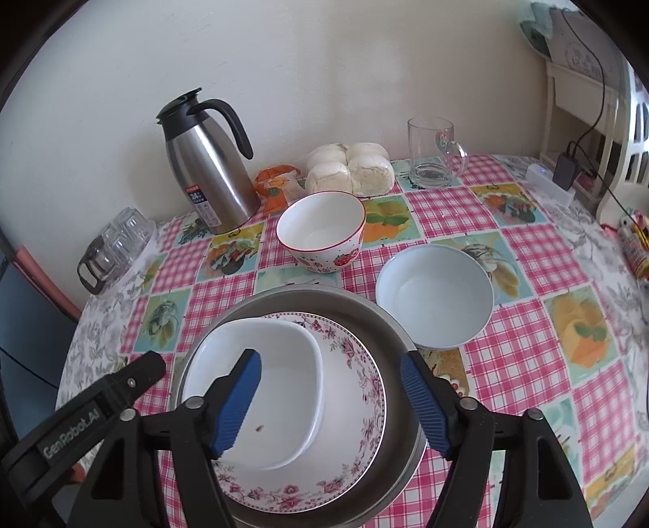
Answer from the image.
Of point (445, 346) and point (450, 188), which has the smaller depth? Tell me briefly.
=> That's point (445, 346).
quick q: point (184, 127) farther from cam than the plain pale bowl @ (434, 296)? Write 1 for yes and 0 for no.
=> 1
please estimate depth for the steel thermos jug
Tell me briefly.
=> 35.4 cm from the camera.
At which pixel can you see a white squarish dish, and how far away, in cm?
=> (267, 390), 20.9 cm
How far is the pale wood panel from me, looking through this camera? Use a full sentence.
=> This image doesn't seem to have a pale wood panel in it.
